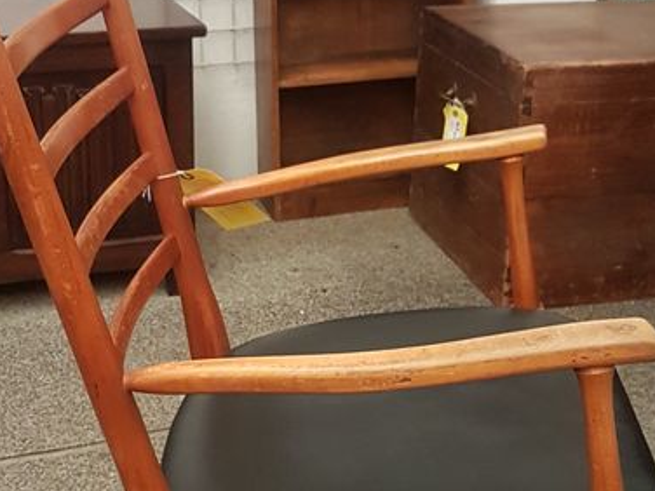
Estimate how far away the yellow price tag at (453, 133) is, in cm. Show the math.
Edge pixels: (456, 96), (454, 172)
True span: about 14.6 cm
Span in the image = sqrt((456 - 454)^2 + (172 - 96)^2) = 76 px
Focal length: about 1210 px
Depth = focal length * true span / span in the image = 1210 * 14.6 / 76 = 232.4 cm
